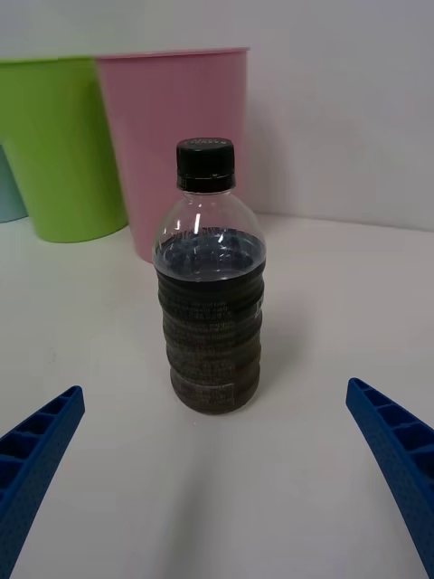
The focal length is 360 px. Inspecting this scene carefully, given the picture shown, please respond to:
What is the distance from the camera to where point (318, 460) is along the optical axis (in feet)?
0.751

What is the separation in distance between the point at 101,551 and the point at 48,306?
0.832ft

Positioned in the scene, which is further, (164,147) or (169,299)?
(164,147)

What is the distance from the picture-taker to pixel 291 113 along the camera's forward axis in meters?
0.465

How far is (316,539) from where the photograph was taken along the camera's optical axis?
19.2cm

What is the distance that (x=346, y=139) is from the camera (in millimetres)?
459

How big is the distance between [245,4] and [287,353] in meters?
0.414

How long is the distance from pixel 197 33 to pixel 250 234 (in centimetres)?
39.6

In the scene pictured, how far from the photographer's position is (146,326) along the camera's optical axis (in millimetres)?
345

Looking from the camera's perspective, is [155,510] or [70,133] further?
[70,133]

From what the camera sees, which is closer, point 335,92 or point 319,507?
point 319,507

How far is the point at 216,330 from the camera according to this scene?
21.4cm

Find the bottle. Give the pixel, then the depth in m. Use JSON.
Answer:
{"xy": [211, 289], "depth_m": 0.198}

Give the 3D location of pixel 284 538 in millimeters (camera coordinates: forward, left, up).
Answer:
(193, -39, -136)

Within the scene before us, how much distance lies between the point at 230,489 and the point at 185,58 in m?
0.337

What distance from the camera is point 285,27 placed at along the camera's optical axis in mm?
419

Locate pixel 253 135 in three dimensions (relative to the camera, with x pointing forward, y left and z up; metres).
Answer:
(0.498, -0.057, 0.221)

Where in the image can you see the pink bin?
(176, 137)

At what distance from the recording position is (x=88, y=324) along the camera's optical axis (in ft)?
1.153
